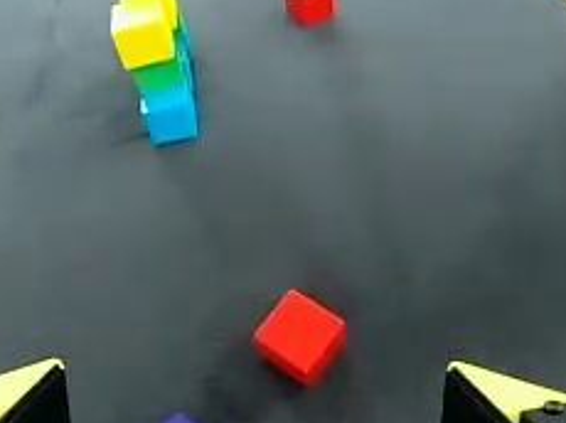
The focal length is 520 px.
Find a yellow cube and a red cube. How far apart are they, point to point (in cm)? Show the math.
Yellow cube: at (139, 28), depth: about 28.1 cm
Red cube: at (296, 340), depth: about 22.4 cm
Difference across the image: about 17.9 cm
Depth difference = 28.1 - 22.4 = 5.7 cm
Total distance = sqrt(difference across the image^2 + depth difference^2) = sqrt(17.9^2 + 5.7^2) = 18.8 cm
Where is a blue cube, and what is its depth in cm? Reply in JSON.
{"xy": [166, 109], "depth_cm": 31.9}
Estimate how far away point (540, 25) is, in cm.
36.4
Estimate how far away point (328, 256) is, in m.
0.276
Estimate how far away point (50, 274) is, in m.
0.294
